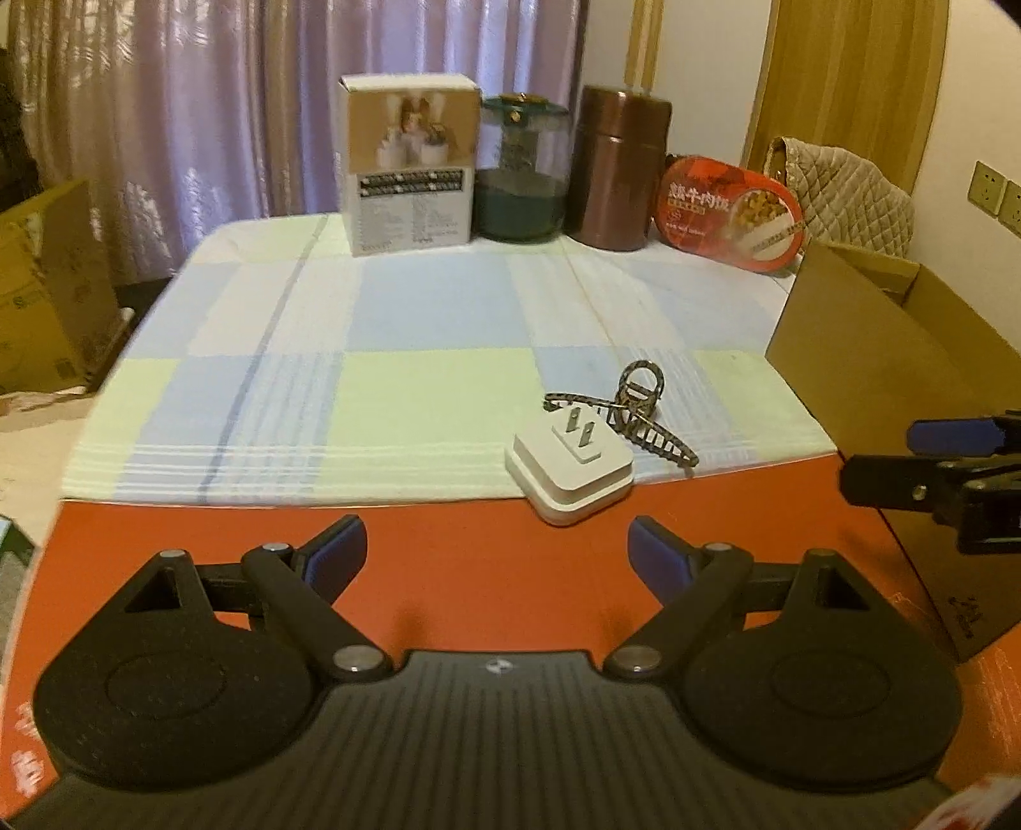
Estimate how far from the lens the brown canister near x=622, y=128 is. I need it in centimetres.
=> 44.5 cm.
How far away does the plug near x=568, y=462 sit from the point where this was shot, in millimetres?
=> 257 mm.
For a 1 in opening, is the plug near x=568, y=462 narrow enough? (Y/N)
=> N.
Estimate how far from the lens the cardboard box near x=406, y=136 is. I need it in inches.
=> 15.7 in.
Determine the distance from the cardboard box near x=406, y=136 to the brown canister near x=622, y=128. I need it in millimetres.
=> 232 mm.
